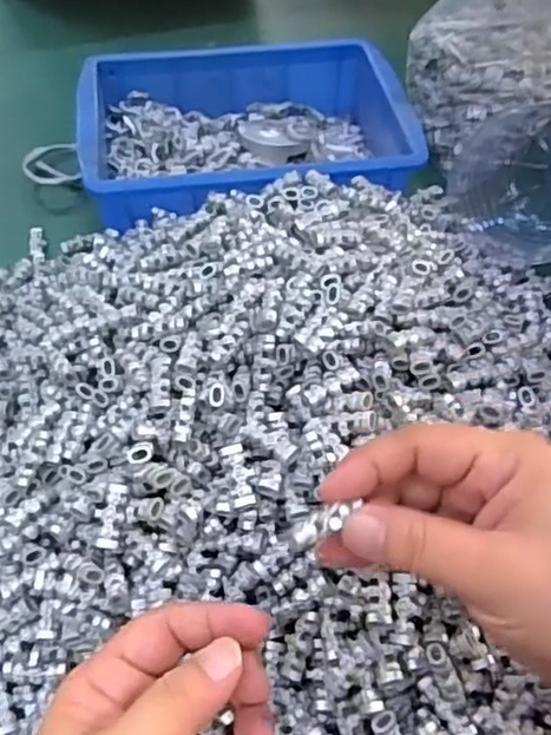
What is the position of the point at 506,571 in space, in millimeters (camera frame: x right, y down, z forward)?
(74, 65, 227)

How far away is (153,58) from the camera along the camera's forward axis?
58.5cm

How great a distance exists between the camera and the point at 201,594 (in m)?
0.32

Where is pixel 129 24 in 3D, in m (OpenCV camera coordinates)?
(-0.163, -0.382, 0.778)

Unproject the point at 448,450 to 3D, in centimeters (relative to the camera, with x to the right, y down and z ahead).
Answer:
(6.0, 2.8, 24.5)

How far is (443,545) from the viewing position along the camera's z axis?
235mm

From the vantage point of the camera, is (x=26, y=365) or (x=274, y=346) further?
(x=26, y=365)

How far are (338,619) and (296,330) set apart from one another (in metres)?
0.14

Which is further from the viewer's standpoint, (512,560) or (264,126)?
(264,126)

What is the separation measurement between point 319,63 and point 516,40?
158 mm

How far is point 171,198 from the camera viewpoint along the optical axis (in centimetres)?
49.3

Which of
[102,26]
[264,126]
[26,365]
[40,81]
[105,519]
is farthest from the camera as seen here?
[102,26]

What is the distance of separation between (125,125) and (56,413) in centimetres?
28.9

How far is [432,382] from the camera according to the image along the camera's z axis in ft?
1.18

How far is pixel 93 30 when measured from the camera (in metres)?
0.76

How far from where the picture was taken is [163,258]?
0.42m

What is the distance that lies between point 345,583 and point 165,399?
123mm

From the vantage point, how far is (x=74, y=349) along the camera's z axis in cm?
39.9

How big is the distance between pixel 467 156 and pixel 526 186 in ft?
0.18

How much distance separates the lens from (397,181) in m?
0.51

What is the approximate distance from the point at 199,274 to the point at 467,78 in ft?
1.00

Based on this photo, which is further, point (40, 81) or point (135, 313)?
point (40, 81)

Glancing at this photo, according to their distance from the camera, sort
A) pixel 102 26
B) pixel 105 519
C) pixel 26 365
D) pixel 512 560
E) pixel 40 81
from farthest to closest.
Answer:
pixel 102 26 > pixel 40 81 > pixel 26 365 > pixel 105 519 > pixel 512 560
